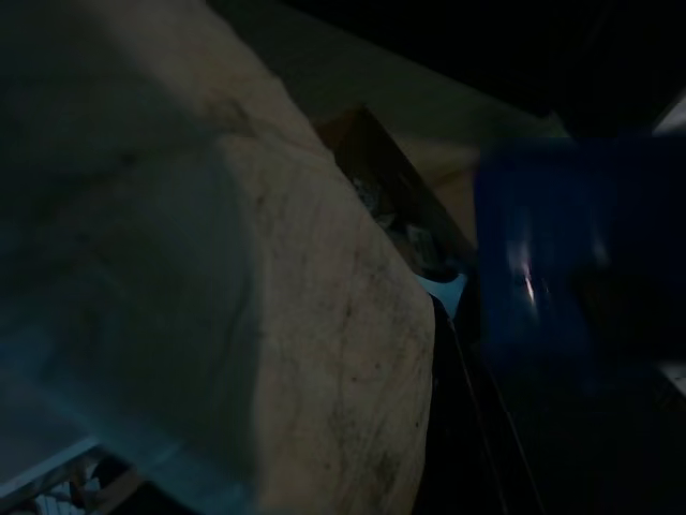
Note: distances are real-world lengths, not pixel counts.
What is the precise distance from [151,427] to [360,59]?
81.8 centimetres

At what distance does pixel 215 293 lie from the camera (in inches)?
2.37

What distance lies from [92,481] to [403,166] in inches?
21.62

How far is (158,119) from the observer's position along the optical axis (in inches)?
2.29

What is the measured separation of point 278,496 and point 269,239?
0.04 metres

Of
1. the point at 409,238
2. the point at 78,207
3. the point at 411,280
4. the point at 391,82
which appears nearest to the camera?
the point at 78,207

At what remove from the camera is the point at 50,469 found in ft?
1.58

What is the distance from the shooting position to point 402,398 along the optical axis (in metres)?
0.07

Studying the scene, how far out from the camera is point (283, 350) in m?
0.07

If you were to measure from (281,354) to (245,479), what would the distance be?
0.058 feet

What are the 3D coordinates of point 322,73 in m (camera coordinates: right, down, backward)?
(-0.041, -0.329, -0.769)

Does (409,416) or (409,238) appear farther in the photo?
(409,238)

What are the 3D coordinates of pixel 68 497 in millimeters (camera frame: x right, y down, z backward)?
(-327, 281, -513)

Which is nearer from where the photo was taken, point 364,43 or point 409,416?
point 409,416

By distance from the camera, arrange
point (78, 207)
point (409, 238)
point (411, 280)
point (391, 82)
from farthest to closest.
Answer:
1. point (391, 82)
2. point (409, 238)
3. point (411, 280)
4. point (78, 207)

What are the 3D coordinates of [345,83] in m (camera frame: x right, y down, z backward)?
(0.001, -0.307, -0.759)

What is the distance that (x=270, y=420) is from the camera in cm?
6.3

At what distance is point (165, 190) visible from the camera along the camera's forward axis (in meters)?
0.06

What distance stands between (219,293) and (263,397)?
0.053 feet

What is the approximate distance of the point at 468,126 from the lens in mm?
720

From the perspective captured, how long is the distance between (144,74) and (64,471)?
0.61 metres

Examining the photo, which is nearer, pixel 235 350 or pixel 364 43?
pixel 235 350

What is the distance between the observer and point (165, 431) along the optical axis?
0.189 ft
